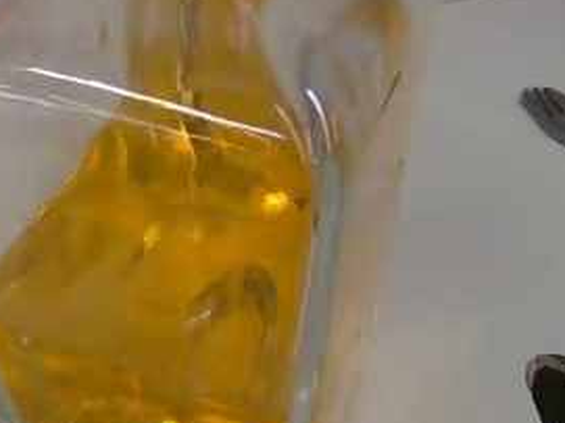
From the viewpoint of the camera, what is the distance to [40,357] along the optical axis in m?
0.115

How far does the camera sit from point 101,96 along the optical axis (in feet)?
0.318

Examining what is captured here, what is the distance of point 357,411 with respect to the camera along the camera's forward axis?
181mm

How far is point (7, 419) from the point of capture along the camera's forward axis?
0.121 meters
